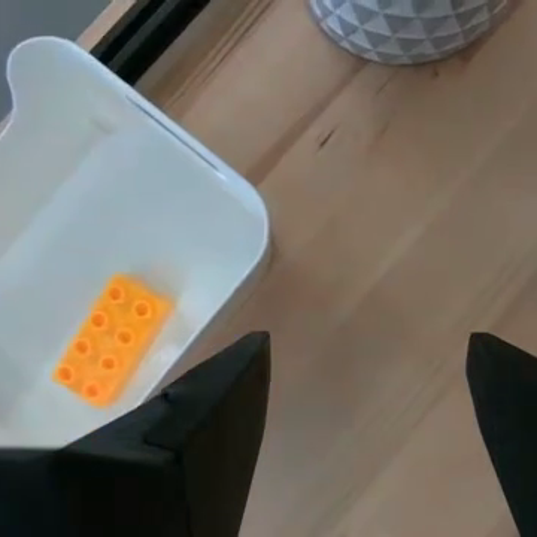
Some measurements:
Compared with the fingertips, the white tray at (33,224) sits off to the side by 181 mm to the left.
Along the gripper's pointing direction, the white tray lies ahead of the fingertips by 169 mm.
